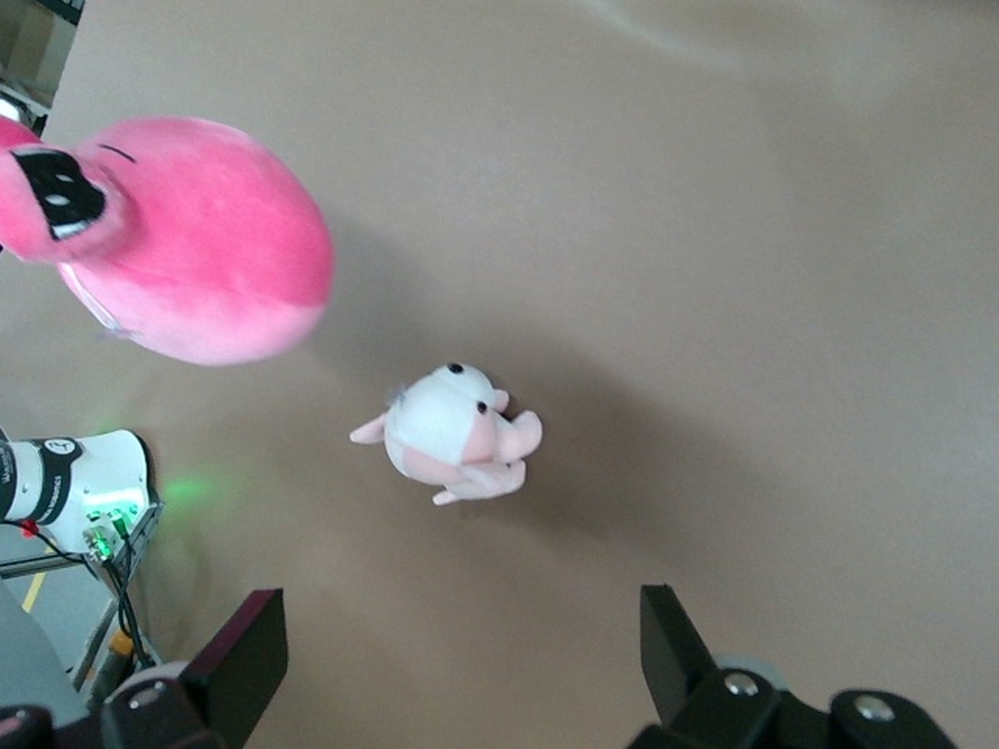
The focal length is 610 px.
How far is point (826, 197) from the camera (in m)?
0.533
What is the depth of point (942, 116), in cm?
49.4
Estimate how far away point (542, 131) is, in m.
0.668
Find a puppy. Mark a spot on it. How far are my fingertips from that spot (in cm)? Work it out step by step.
Where the fingertips would meet: at (463, 596), depth ≈ 16.4 cm
Puppy: at (451, 433), depth ≈ 52.6 cm
Ahead = object depth - fingertip depth = 52.6 - 16.4 = 36.2 cm
Right of the fingertips ≈ -3.4 cm
Down from the fingertips ≈ -1.1 cm
Straight-line distance = √(ahead² + right² + down²) = √(36.2² + (-3.4)² + (-1.1)²) = 36.4 cm
